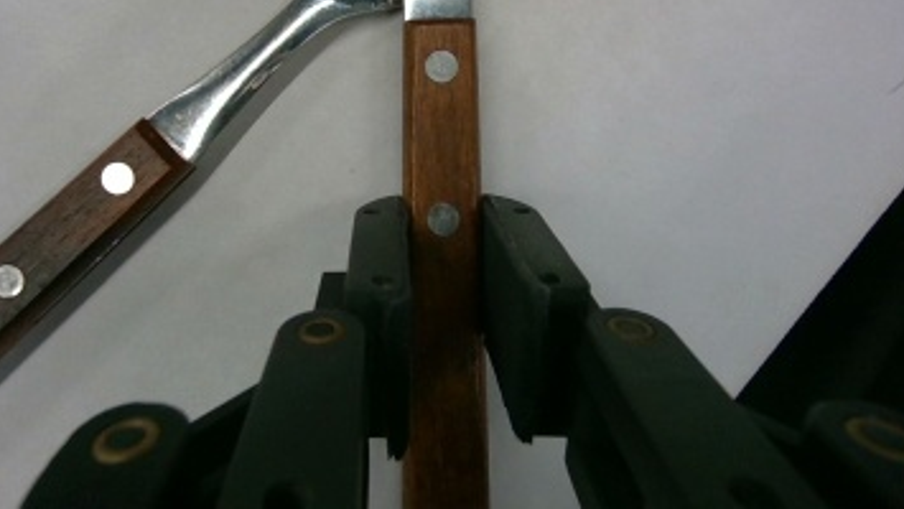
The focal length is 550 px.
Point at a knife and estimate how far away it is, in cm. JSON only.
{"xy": [441, 128], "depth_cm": 8.8}
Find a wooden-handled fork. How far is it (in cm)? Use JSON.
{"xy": [240, 77], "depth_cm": 11.0}
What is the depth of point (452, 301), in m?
0.087
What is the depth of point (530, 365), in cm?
7.0
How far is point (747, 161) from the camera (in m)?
0.114
